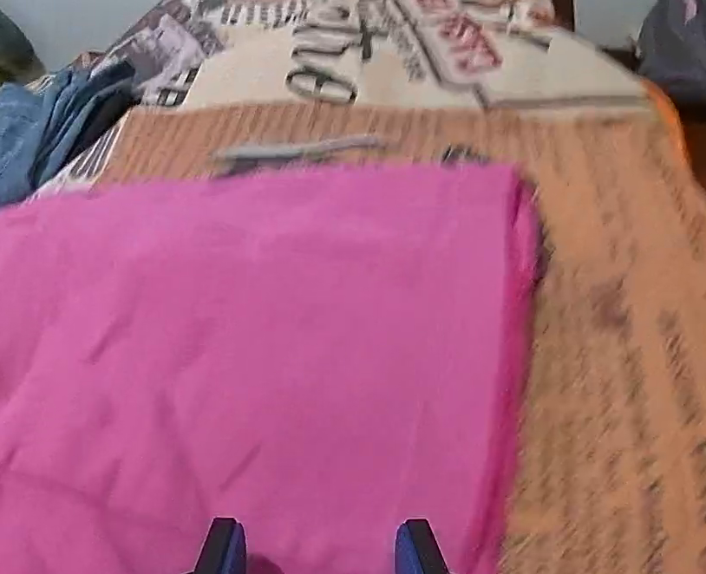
Which object has the greater depth, the point at x=684, y=104 or the point at x=412, y=397?
(A) the point at x=684, y=104
(B) the point at x=412, y=397
Answer:
(A)
Estimate how far from the lens the point at x=99, y=350 is.
(A) 12.6 cm
(B) 17.8 cm
Answer:
(B)
What depth would a depth sensor at the camera report for the point at x=2, y=154?
(A) 22.5 cm
(B) 45.8 cm
Answer:
(B)
Find the distance between the point at x=37, y=569 and the camera.
(A) 11.5 cm
(B) 41.4 cm
(C) 21.8 cm
Answer:
(A)
